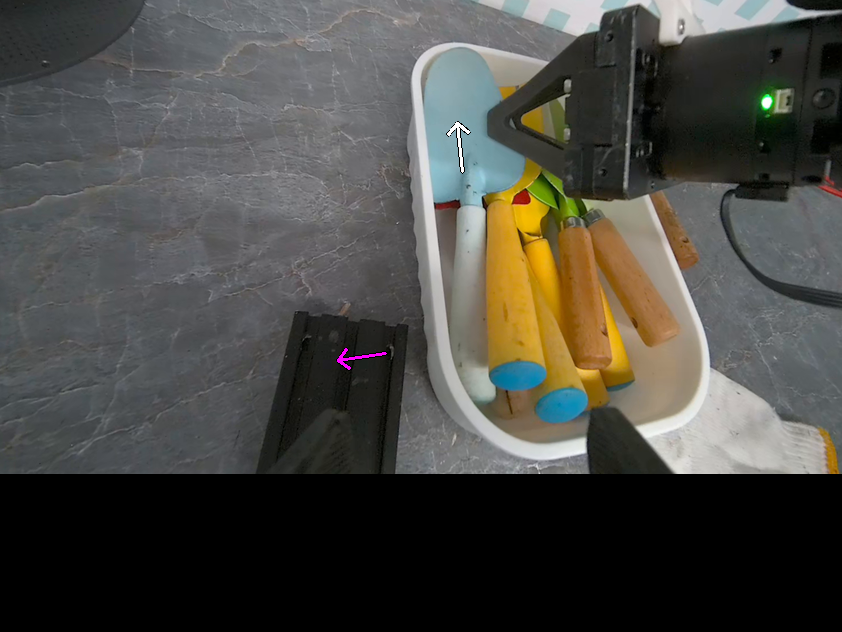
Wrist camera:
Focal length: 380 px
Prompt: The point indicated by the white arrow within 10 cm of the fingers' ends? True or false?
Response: False.

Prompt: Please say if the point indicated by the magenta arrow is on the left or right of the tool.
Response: Left.

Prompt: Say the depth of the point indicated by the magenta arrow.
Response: 18.9 cm.

